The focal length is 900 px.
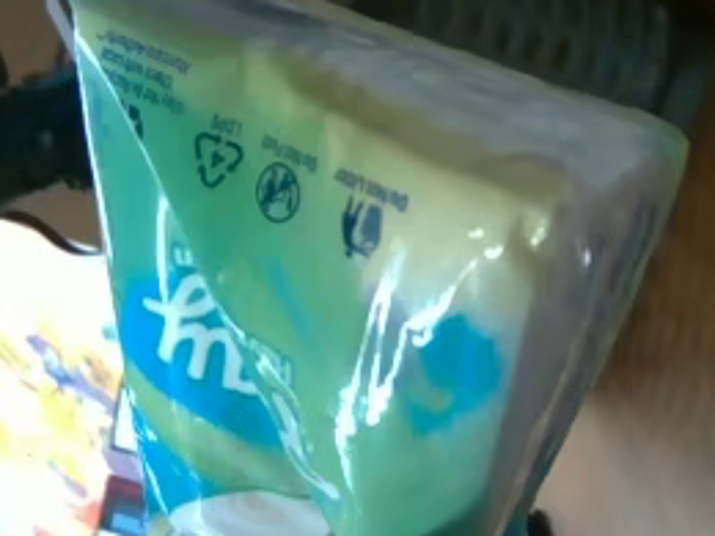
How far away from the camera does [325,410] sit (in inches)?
3.33

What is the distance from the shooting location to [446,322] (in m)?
0.075

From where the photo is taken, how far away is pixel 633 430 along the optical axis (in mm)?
646

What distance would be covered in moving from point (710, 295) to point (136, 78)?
21.78 inches

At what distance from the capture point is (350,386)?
0.082m

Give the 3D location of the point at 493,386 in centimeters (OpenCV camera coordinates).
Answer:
(1.1, 1.0, 7.3)

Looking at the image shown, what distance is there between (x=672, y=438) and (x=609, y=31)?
0.297 m

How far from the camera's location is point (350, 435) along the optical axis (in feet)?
0.268

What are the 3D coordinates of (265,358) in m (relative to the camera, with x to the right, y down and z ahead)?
(-0.009, 0.009, 0.091)

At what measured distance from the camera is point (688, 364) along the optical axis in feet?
1.946

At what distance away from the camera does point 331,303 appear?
85mm

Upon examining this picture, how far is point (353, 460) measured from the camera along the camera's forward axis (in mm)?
81

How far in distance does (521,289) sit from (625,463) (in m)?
0.616

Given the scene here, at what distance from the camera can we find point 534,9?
2.069 ft

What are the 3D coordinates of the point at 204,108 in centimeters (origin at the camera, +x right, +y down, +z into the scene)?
(-1.6, -1.7, 9.8)

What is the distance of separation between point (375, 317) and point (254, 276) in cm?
1.7

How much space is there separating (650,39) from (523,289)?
0.647 metres
